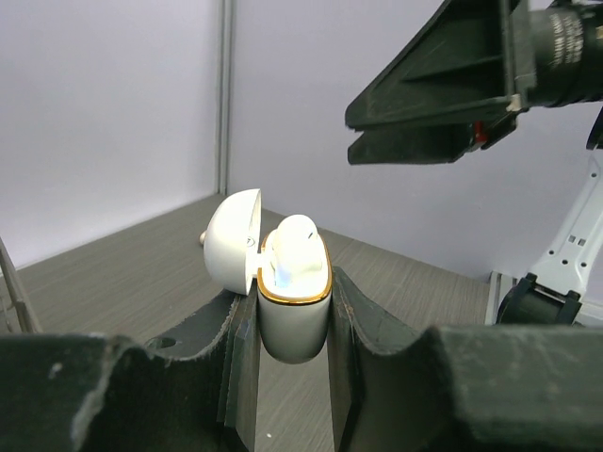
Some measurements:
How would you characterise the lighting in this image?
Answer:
The lighting is fairly even and bright on the pale walls.
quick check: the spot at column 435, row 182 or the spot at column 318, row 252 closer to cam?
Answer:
spot at column 318, row 252
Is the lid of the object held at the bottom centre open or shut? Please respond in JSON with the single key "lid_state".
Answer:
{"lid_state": "open"}
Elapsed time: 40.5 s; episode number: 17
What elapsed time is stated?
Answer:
40.5 s
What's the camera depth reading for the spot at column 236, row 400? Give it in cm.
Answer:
8.4
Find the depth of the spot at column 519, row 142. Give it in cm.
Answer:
68.0
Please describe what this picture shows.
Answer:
Dark gripper fingers hold a small, rounded white object with a gold-coloured rim above a grey-brown surface, with another dark gripper visible at the upper right and pale walls behind.
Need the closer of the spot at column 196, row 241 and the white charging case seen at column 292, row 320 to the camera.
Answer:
white charging case seen at column 292, row 320
